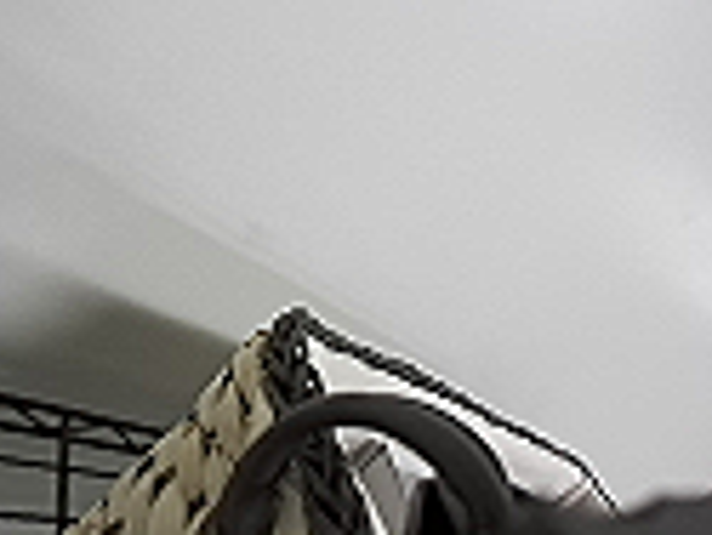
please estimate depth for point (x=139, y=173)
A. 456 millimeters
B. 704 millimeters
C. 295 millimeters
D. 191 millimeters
C. 295 millimeters
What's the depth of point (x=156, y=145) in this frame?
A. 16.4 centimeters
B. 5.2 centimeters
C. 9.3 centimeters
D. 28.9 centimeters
D. 28.9 centimeters
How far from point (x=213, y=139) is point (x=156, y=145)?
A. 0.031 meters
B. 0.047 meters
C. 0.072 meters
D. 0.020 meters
A. 0.031 meters
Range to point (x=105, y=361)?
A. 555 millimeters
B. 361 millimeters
B. 361 millimeters
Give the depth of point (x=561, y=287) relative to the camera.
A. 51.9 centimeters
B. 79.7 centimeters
A. 51.9 centimeters
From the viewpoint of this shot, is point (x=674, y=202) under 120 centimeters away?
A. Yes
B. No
A. Yes
